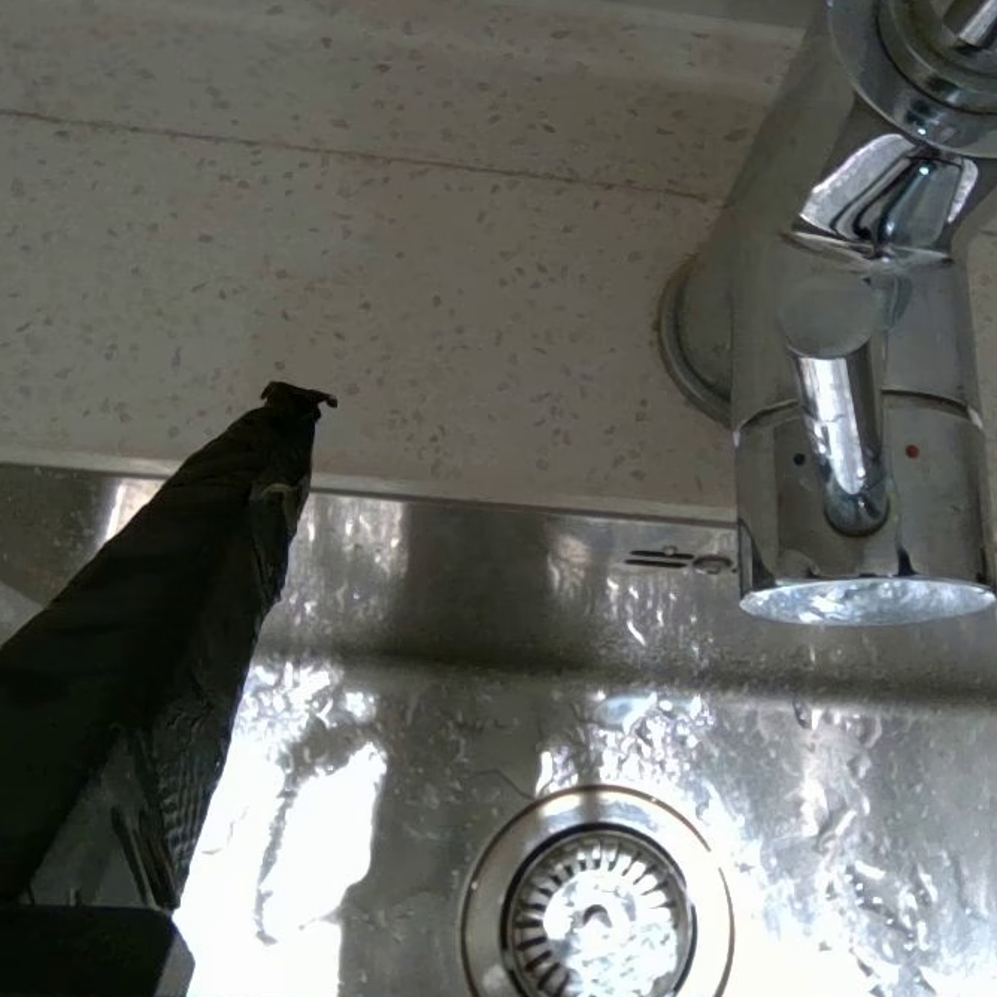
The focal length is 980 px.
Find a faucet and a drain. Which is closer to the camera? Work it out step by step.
Faucet: at (947, 72), depth: about 15.9 cm
Drain: at (594, 933), depth: about 40.3 cm
Compare the depths: 15.9 < 40.3
Closer: faucet
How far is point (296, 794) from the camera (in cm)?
40.7
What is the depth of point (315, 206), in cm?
25.6
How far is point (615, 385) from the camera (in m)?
0.25
